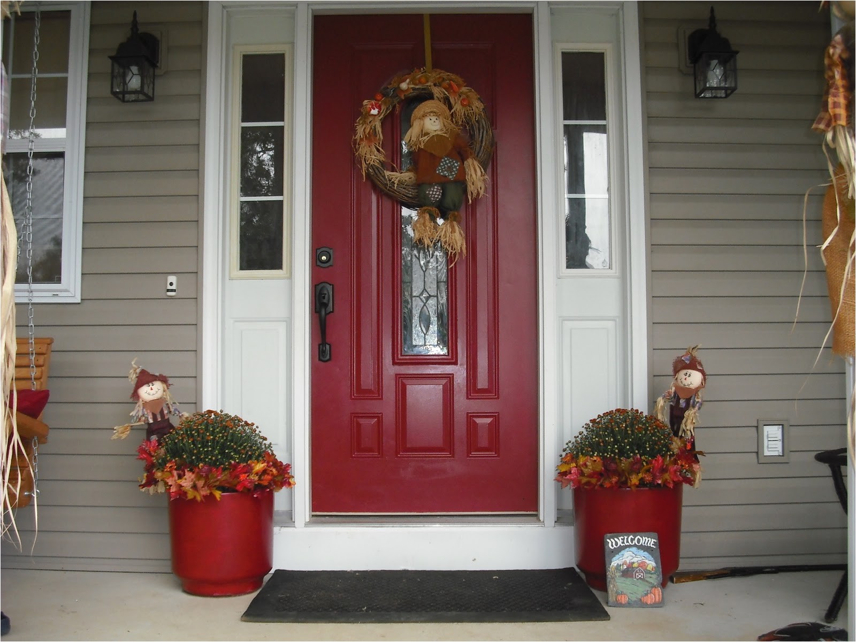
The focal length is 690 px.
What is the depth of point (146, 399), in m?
2.455
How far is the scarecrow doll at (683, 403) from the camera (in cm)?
242.8
